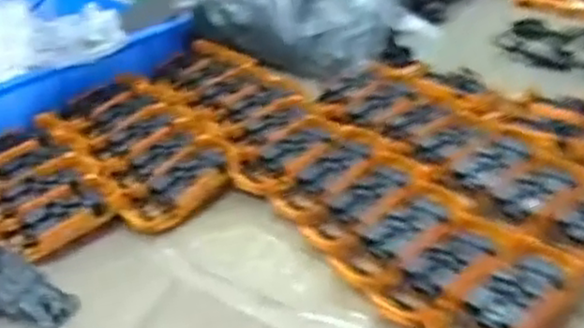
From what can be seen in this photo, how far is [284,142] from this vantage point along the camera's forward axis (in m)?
0.744

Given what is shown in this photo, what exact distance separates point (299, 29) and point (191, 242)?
37.0 centimetres

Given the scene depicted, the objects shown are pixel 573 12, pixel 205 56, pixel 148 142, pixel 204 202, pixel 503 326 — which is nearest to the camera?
pixel 503 326

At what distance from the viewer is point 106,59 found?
0.855m

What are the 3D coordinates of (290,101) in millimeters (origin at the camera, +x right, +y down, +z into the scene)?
(-3, -69, 806)

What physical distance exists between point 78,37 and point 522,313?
0.592m

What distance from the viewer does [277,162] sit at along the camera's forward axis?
0.728 m

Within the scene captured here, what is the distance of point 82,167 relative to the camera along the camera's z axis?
0.736m

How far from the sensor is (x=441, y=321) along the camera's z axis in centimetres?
52.7

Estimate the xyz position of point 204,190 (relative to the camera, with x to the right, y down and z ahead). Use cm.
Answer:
(-8.5, 2.6, 69.5)

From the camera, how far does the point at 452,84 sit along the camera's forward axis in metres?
0.843

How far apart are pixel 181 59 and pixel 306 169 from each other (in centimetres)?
31.6

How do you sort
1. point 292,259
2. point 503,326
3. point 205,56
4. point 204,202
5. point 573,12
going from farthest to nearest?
point 573,12 → point 205,56 → point 204,202 → point 292,259 → point 503,326

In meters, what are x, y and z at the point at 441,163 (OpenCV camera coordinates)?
(0.141, 0.000, 0.694)

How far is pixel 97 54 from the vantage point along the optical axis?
0.852 m

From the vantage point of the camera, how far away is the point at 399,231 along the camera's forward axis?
0.610 meters

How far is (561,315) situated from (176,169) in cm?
37.5

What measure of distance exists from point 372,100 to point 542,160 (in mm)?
201

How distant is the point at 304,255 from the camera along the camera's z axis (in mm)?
616

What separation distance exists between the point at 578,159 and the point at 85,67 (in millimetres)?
543

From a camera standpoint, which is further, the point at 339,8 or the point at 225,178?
the point at 339,8

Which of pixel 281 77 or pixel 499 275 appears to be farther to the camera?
pixel 281 77
